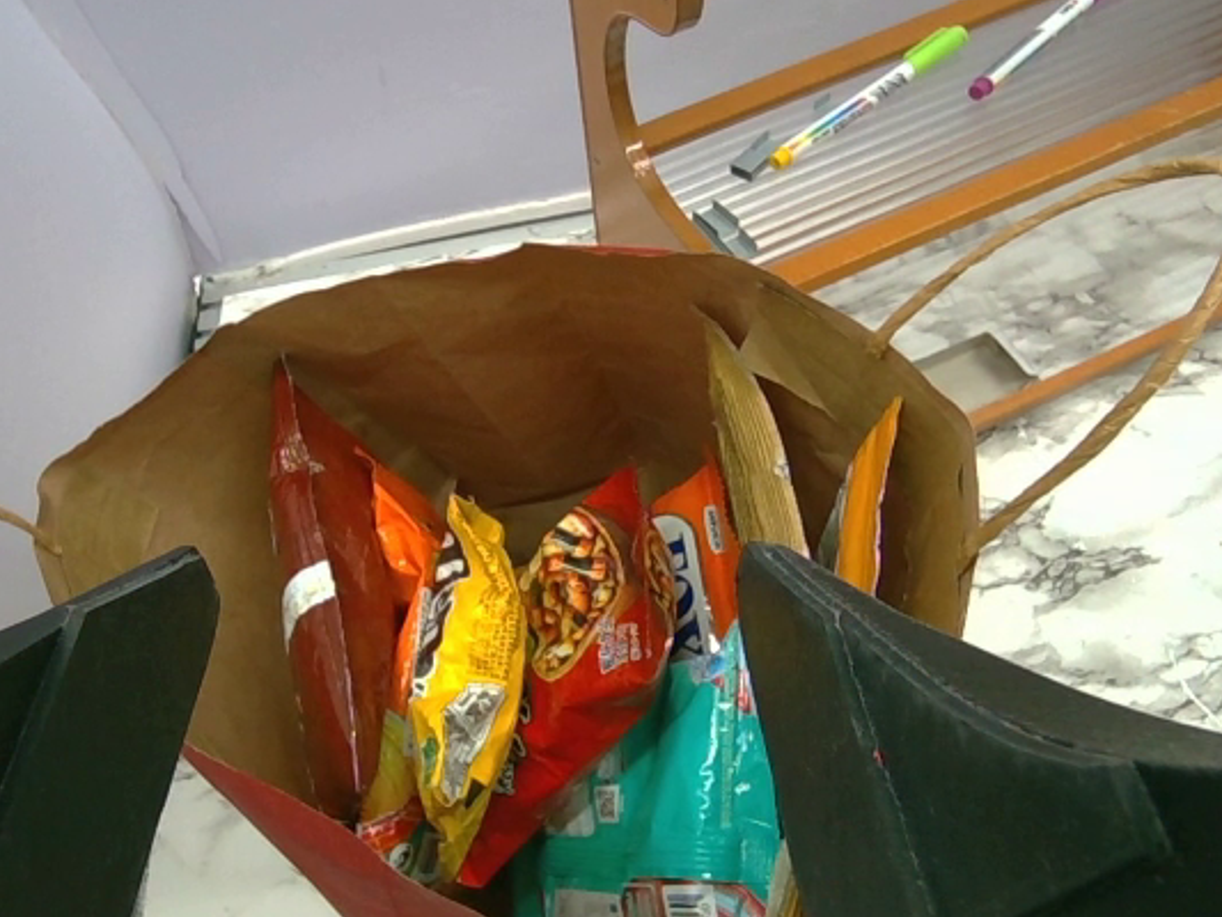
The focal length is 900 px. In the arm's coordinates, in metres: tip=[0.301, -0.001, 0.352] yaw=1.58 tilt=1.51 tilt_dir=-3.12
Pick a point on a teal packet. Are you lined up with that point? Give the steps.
Teal packet: at (643, 881)
Going straight down, the gripper lands at: (584, 841)
Offset right in the picture ≈ 0.020 m
Offset up in the picture ≈ -0.020 m
Picture right, in the arm's axes = (cos(yaw), sin(yaw)) = (cos(1.58), sin(1.58)) = (-0.009, 1.000)
Picture up, in the arm's axes = (-sin(yaw), cos(yaw)) = (-1.000, -0.009)
Move = offset right × picture right + offset up × picture up = 0.020 × (-0.009, 1.000) + (-0.020) × (-1.000, -0.009) = (0.020, 0.020) m
Goal = tip + move = (0.301, -0.001) + (0.020, 0.020) = (0.321, 0.019) m
Distance to move = √(0.020² + 0.020²) = 0.028 m
Lined up (within 0.02 m)? 0.028 ≥ 0.02, so no
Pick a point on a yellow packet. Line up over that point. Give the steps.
Yellow packet: at (471, 617)
Going straight down, the gripper lands at: (584, 841)
Offset right in the picture ≈ -0.029 m
Offset up in the picture ≈ 0.059 m
Picture right, in the arm's axes = (cos(yaw), sin(yaw)) = (cos(1.58), sin(1.58)) = (-0.009, 1.000)
Picture up, in the arm's axes = (-sin(yaw), cos(yaw)) = (-1.000, -0.009)
Move = offset right × picture right + offset up × picture up = -0.029 × (-0.009, 1.000) + 0.059 × (-1.000, -0.009) = (-0.059, -0.030) m
Goal = tip + move = (0.301, -0.001) + (-0.059, -0.030) = (0.242, -0.031) m
Distance to move = √((-0.059)² + (-0.030)²) = 0.066 m
Lined up to begin with (within 0.02 m)? 0.066 ≥ 0.02, so no
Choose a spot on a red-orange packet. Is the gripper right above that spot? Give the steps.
Red-orange packet: at (597, 578)
Going straight down, the gripper lands at: (584, 841)
Offset right in the picture ≈ 0.013 m
Offset up in the picture ≈ 0.072 m
Picture right, in the arm's axes = (cos(yaw), sin(yaw)) = (cos(1.58), sin(1.58)) = (-0.009, 1.000)
Picture up, in the arm's axes = (-sin(yaw), cos(yaw)) = (-1.000, -0.009)
Move = offset right × picture right + offset up × picture up = 0.013 × (-0.009, 1.000) + 0.072 × (-1.000, -0.009) = (-0.072, 0.012) m
Goal = tip + move = (0.301, -0.001) + (-0.072, 0.012) = (0.229, 0.011) m
Distance to move = √((-0.072)² + 0.012²) = 0.073 m
Lined up (within 0.02 m)? 0.073 ≥ 0.02, so no
